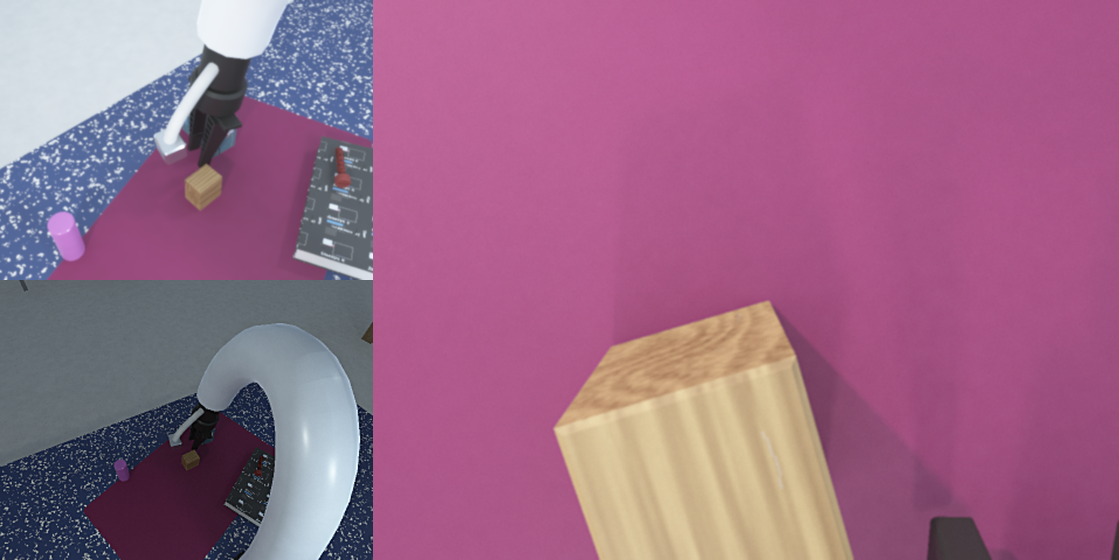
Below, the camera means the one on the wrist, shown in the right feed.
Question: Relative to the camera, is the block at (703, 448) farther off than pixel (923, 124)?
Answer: no

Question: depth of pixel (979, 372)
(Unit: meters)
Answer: 0.117

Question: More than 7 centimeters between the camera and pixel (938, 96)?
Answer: yes

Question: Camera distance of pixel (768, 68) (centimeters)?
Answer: 10.8

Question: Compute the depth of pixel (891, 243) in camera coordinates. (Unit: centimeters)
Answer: 11.3

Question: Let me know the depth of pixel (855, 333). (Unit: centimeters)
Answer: 11.5

